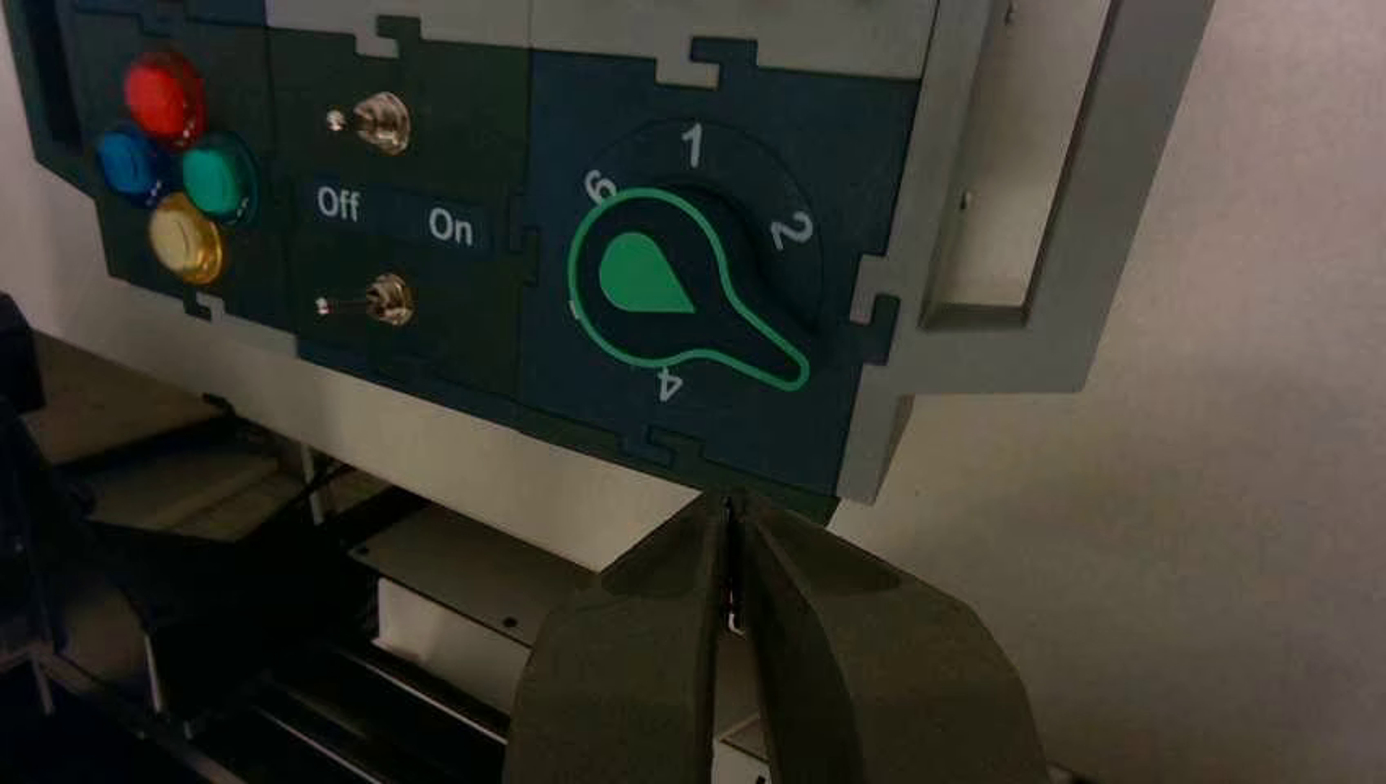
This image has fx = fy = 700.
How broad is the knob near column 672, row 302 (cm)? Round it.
Roughly 5 cm.
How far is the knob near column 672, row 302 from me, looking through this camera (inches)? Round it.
6 in from the camera.
